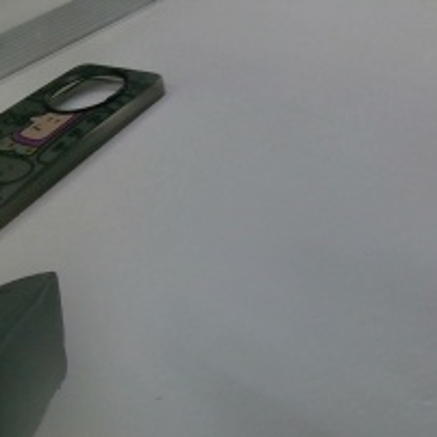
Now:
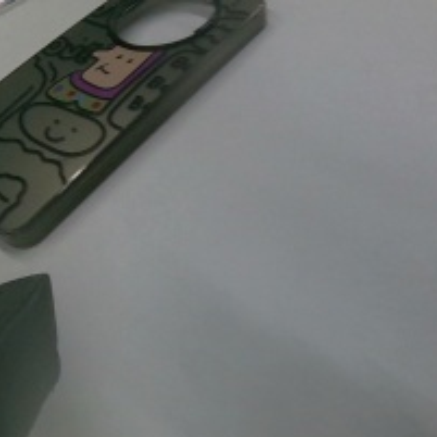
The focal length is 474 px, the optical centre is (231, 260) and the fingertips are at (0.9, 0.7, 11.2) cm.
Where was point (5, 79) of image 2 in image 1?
out of view
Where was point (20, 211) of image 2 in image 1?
out of view
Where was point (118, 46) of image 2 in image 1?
[49, 112]
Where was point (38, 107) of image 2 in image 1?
out of view
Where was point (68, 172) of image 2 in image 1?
[3, 194]
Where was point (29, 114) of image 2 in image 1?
out of view
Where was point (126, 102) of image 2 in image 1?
[51, 146]
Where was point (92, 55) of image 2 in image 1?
[29, 119]
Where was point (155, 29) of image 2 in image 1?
[78, 100]
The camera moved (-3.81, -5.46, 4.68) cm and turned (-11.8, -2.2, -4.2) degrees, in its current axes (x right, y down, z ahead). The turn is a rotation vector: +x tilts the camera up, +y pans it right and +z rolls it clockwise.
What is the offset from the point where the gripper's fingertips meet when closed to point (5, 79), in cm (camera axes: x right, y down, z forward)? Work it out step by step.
Same point in image 1: out of view, so can't triangulate
Estimated depth ≈ 21.5 cm
Right of the camera ≈ -10.4 cm
Down from the camera ≈ -8.3 cm
Offset = (right, down, depth) − fingertips = (-10.4, -8.3, 21.5) − (0.9, 0.7, 11.2) = (-11.3, -9.0, 10.3) cm
Would closing now pinch that exact spot? no
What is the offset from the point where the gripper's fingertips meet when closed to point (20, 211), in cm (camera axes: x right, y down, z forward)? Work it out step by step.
Same point in image 1: out of view, so can't triangulate
Estimated depth ≈ 17.2 cm
Right of the camera = (x − centre x) × depth ÷ focal length = (20 − 231) × 17.2 ÷ 474 = -7.7 cm
Down from the camera = (y − centre y) × depth ÷ focal length = (211 − 260) × 17.2 ÷ 474 = -1.8 cm
Offset = (right, down, depth) − fingertips = (-7.7, -1.8, 17.2) − (0.9, 0.7, 11.2) = (-8.6, -2.5, 6.0) cm
Would closing now pinch that exact spot? no
